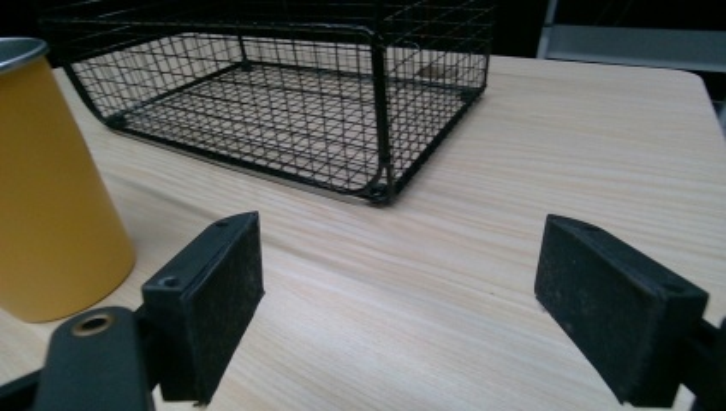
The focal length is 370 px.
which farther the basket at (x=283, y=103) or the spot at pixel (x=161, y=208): basket at (x=283, y=103)
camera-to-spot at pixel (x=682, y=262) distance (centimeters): 18.6
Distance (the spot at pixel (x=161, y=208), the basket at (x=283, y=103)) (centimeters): 17.8
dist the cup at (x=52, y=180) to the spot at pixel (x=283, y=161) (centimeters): 15.4
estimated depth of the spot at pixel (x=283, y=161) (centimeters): 29.0
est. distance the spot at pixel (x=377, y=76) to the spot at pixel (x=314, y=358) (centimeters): 13.2
